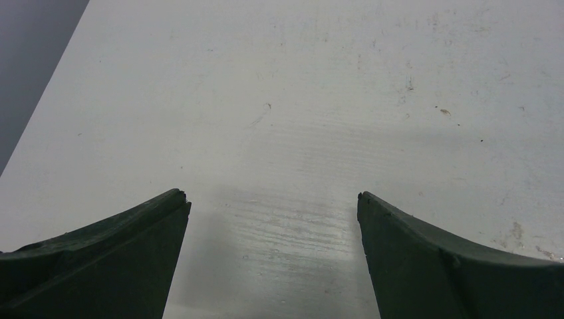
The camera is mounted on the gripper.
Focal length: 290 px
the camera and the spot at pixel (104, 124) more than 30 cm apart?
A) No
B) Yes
A
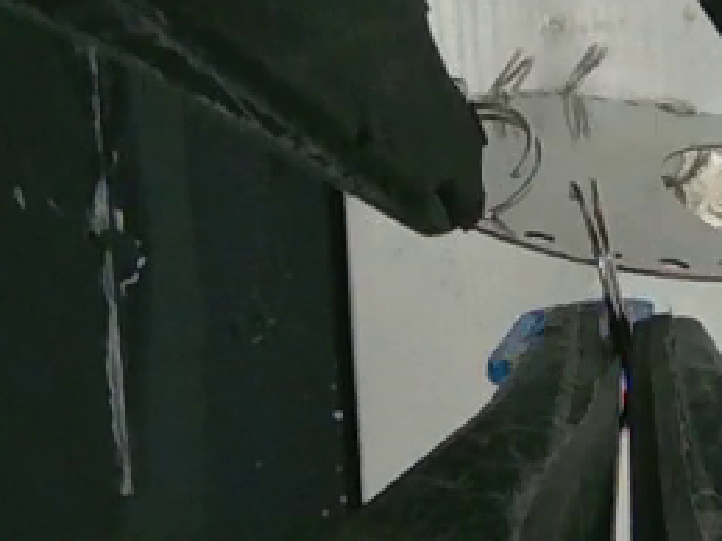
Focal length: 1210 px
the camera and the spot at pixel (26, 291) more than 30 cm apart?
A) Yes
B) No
A
